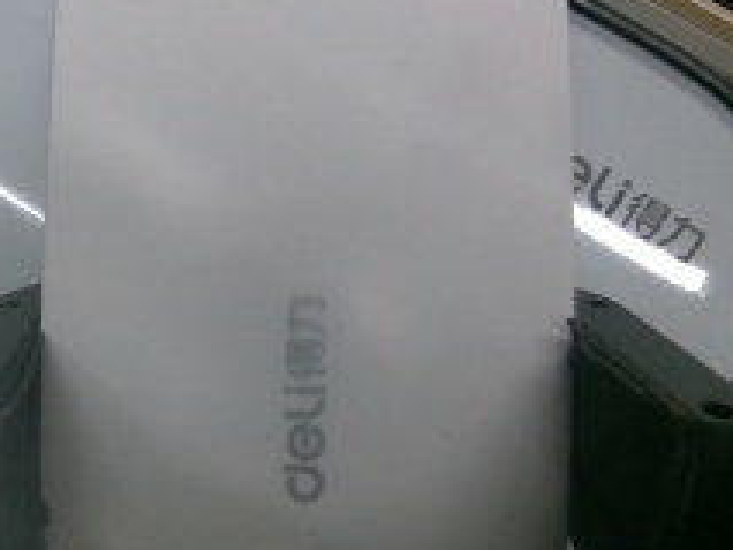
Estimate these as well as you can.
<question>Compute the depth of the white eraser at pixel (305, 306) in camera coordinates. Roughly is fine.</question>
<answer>It's about 8cm away.</answer>
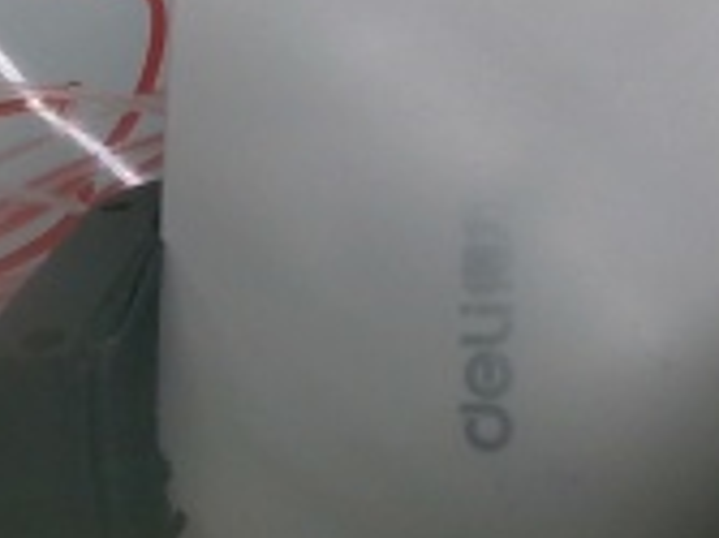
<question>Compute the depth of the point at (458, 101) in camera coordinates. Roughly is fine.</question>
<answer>It's about 8cm away.</answer>
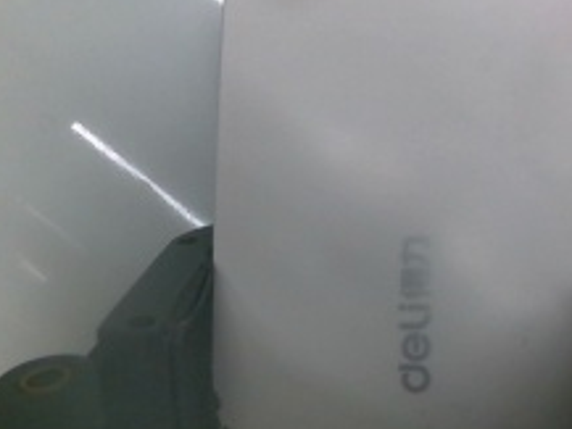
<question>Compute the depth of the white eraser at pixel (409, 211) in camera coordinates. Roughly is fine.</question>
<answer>It's about 8cm away.</answer>
